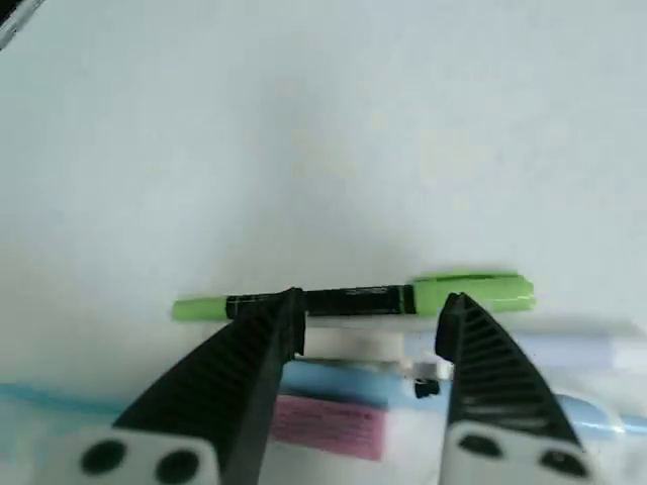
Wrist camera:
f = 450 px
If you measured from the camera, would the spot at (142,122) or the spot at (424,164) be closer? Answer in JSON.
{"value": "spot at (424,164)"}
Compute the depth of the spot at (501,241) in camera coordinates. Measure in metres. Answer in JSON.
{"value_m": 0.178}
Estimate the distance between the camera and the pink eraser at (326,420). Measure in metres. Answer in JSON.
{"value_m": 0.166}
